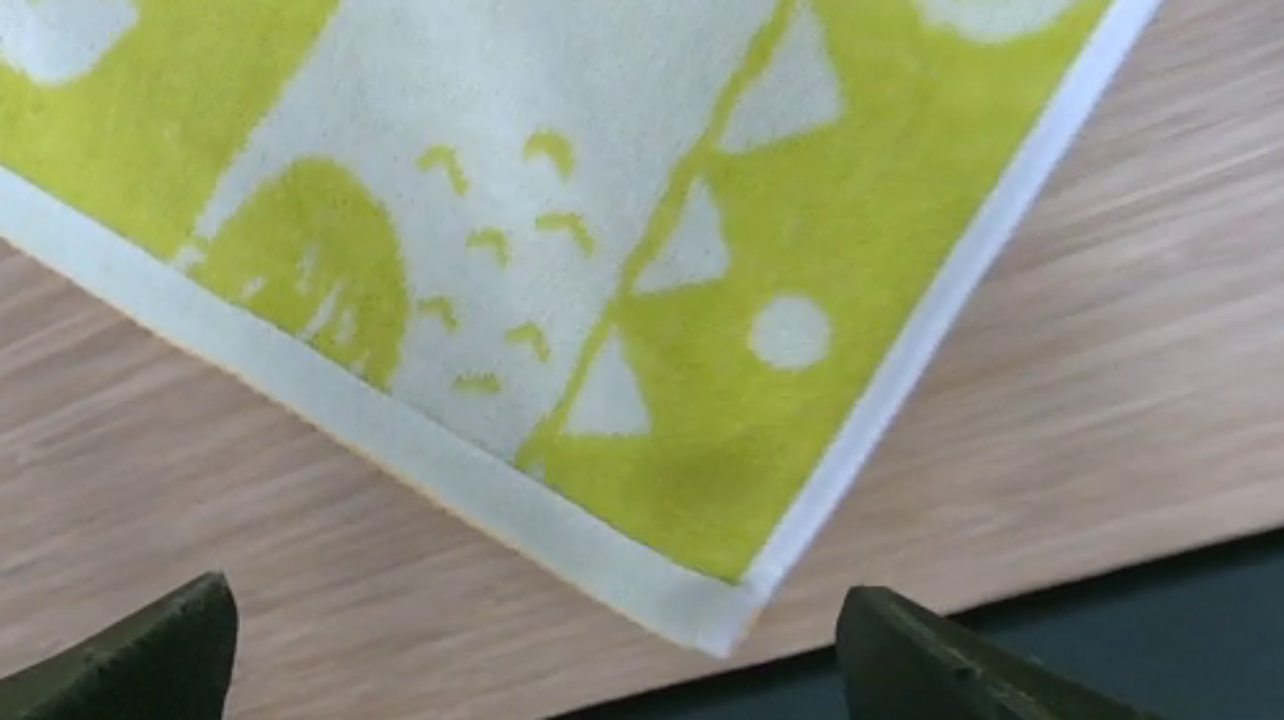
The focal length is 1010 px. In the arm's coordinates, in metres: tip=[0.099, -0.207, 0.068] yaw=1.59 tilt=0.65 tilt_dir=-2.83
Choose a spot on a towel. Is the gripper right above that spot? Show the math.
Towel: pixel (593, 186)
Where the gripper would land: (613, 501)
Offset right in the image ≈ -0.004 m
Offset up in the image ≈ 0.062 m
Image right, in the arm's axes = (cos(yaw), sin(yaw)) = (cos(1.59), sin(1.59)) = (-0.019, 1.000)
Image up, in the arm's axes = (-sin(yaw), cos(yaw)) = (-1.000, -0.019)
Move = offset right · image right + offset up · image up = -0.004 · (-0.019, 1.000) + 0.062 · (-1.000, -0.019) = (-0.062, -0.005) m
Goal = tip + move = (0.099, -0.207) + (-0.062, -0.005) = (0.037, -0.212) m
Distance to move = √((-0.062)² + (-0.005)²) = 0.062 m
Lined up (within 0.02 m)? 0.062 ≥ 0.02, so no
